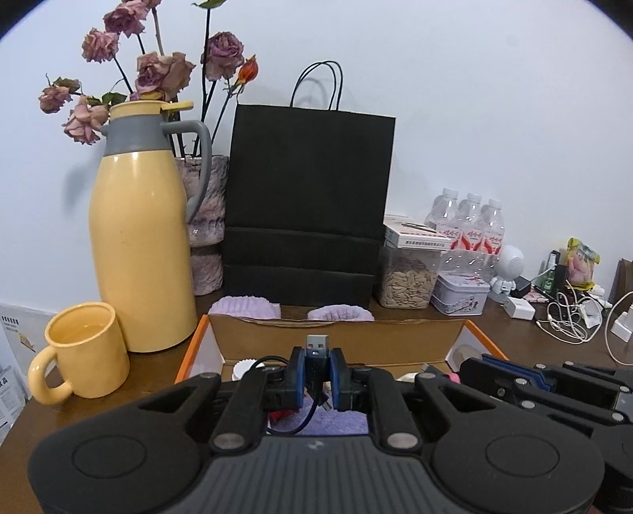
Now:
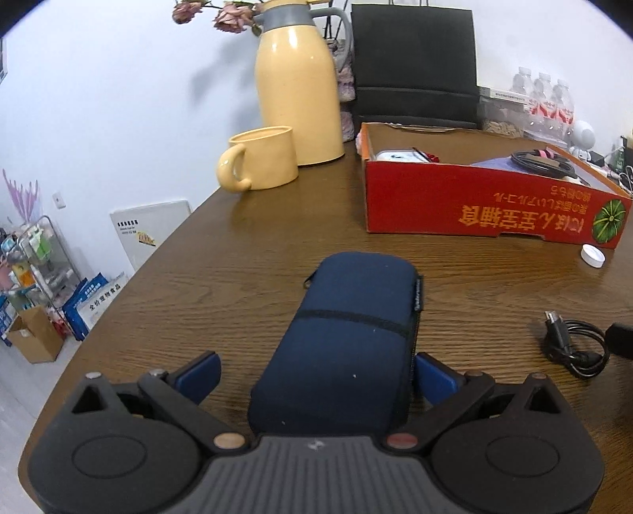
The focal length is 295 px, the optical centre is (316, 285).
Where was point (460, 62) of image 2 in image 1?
[366, 193]
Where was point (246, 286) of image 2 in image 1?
out of view
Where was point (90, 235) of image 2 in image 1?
out of view
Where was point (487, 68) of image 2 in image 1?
[403, 186]
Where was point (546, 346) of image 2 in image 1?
out of view
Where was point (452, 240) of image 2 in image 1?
out of view
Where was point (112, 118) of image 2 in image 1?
out of view
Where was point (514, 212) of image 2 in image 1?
out of view
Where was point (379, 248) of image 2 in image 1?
out of view
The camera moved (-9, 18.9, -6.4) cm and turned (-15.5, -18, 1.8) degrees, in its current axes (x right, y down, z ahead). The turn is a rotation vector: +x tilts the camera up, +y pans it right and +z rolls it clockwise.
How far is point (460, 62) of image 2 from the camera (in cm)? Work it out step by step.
Same point in image 1: (366, 193)
Lens distortion: too large to triangulate
Depth by eye ≈ 40.4 cm
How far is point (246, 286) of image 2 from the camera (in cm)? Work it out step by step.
Same point in image 1: out of view, so can't triangulate
Depth by eye ≈ 23.0 cm
